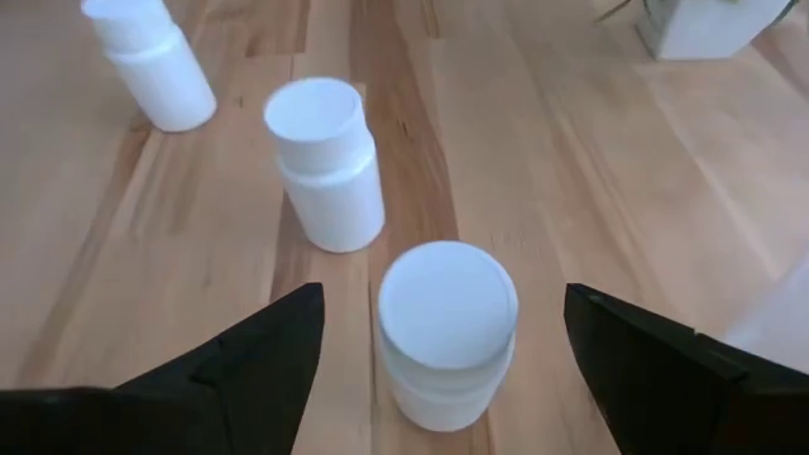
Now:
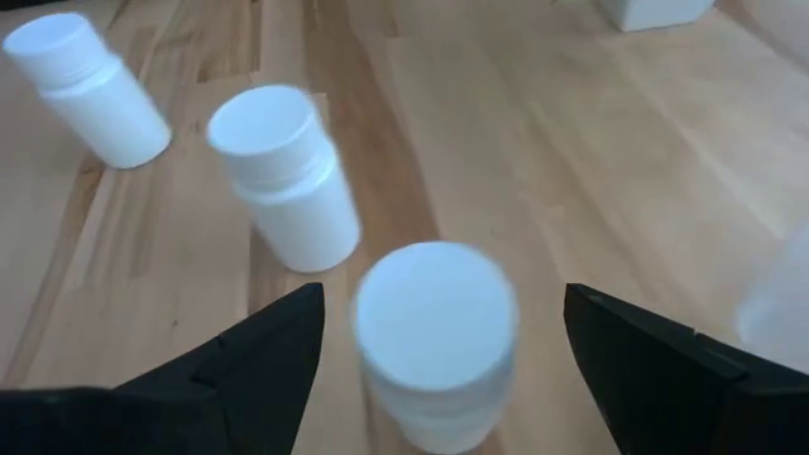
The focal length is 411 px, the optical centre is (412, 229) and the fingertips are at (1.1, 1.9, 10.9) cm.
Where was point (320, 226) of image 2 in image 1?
[351, 212]
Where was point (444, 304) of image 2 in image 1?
[457, 297]
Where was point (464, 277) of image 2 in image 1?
[477, 276]
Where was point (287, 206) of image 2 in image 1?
[325, 190]
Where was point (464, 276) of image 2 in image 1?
[477, 274]
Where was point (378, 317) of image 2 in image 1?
[399, 304]
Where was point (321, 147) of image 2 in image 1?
[363, 141]
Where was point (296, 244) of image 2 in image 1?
[327, 225]
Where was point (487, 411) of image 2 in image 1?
[484, 392]
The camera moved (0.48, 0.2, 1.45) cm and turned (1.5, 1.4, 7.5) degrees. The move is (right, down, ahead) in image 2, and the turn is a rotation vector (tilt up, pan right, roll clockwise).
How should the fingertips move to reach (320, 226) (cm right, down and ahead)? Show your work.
In image 1: (351, 212)
Lens distortion: small
With the camera's turn undone = (351, 212) rotated by (-1.5, -1.4, -7.5) degrees = (340, 231)
Parallax in x = 340 - 320 = 20 px
Pixels from centre = 340 - 412 = -72 px
Depth = (focal length * move right - pixels from centre * move ahead) / parallax = (411 * 0.48 - (-72) * 1.45) / 20 = (197.28 - (-104.4)) / 20 = 301.68 / 20 = 15.1 cm
Right of the camera = (x - centre x) * depth / focal length = (320 - 412) * 15.1 / 411 = -3.4 cm
Down from the camera = (y - centre y) * depth / focal length = (226 - 229) * 15.1 / 411 = -0.1 cm
From the fingertips = (right, down, depth) - fingertips = (-3.4, -0.1, 15.1) - (1.1, 1.9, 10.9) = (-4.5, -2.0, 4.2) cm
Would closing now pinch that exact spot? no
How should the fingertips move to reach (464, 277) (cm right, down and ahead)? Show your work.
In image 1: (477, 276)
Lens distortion: small
With the camera's turn undone = (477, 276) rotated by (-1.5, -1.4, -7.5) degrees = (473, 278)
Parallax in x = 473 - 464 = 9 px, too small to triangulate
Depth by eye ≈ 9.4 cm
Right of the camera = (x - centre x) * depth / focal length = (464 - 412) * 9.4 / 411 = 1.2 cm
Down from the camera = (y - centre y) * depth / focal length = (277 - 229) * 9.4 / 411 = 1.1 cm
From the fingertips = (right, down, depth) - fingertips = (1.2, 1.1, 9.4) - (1.1, 1.9, 10.9) = (0.1, -0.8, -1.5) cm
Would closing now pinch that exact spot? maybe
